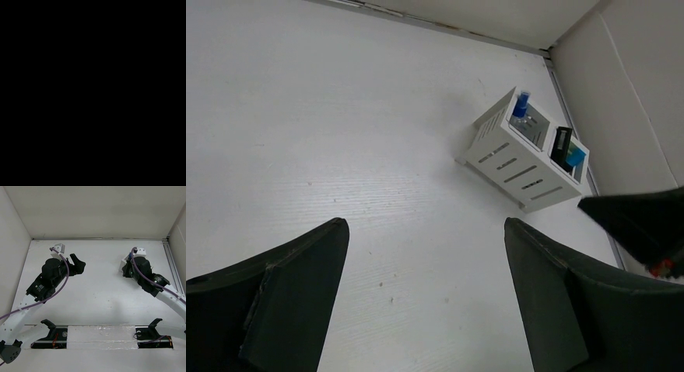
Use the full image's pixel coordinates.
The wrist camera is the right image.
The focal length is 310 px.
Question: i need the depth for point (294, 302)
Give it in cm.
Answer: 9.4 cm

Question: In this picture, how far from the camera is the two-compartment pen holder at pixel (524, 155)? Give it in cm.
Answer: 48.8 cm

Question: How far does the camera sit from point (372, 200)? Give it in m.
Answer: 0.462 m

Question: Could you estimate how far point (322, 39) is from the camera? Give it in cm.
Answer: 50.9 cm

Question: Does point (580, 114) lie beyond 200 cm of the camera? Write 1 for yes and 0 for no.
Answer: 0

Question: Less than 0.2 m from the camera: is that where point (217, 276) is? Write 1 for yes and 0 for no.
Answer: 1

